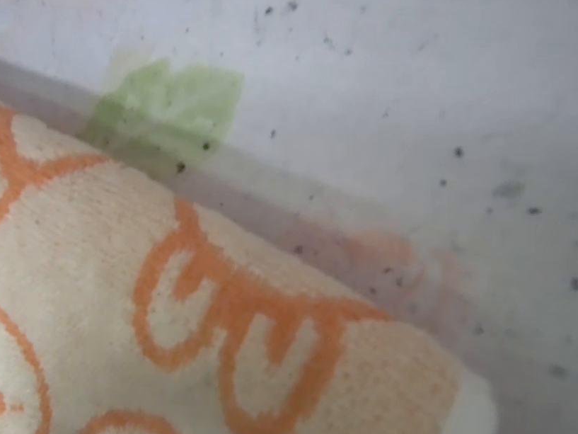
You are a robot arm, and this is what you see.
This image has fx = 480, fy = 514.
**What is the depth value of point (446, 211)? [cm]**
10.3

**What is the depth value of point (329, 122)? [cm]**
10.7

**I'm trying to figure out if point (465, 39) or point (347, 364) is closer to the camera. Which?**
point (347, 364)

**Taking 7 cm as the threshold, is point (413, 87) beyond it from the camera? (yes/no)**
Yes.

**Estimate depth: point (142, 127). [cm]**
11.4

